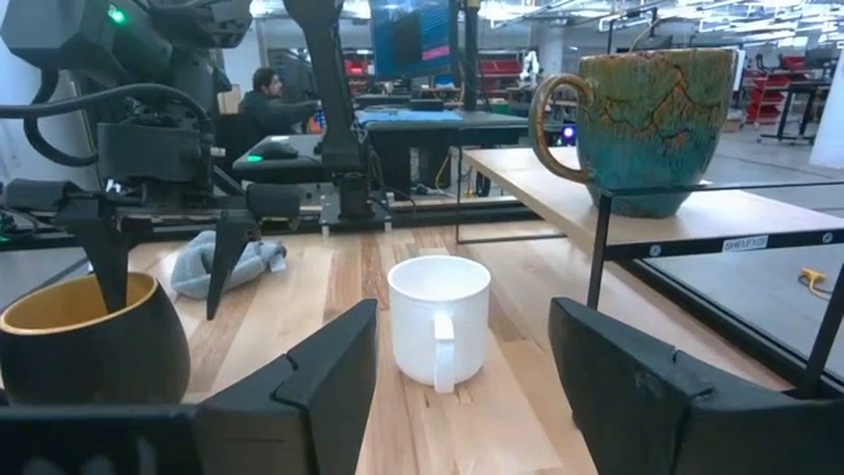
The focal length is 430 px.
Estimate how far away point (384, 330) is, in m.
0.456
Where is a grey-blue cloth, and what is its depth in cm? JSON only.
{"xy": [265, 255], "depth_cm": 57.9}
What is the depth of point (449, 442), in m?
0.312
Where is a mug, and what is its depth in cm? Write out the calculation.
Pixel: (438, 283)
Endpoints: (439, 256), (439, 391)
Span in the image = 391 − 256 = 135 px
True span ≈ 12.0 cm
Depth = focal length × true span ÷ span in the image = 430 × 12.0 ÷ 135 = 38.2 cm
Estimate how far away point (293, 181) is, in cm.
105.1
